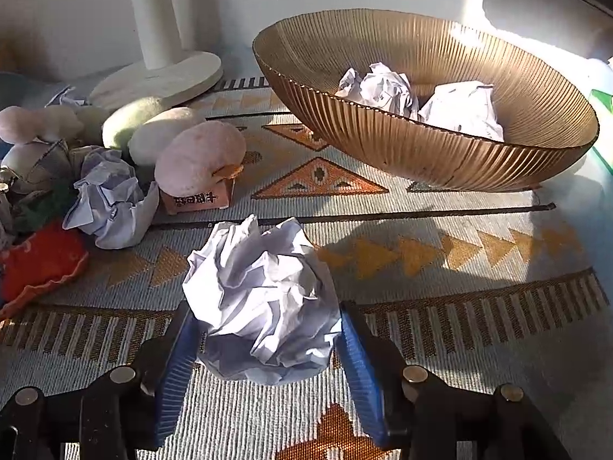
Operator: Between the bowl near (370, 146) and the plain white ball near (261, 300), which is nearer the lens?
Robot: plain white ball
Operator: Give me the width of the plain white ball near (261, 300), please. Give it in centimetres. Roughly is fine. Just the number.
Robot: 5
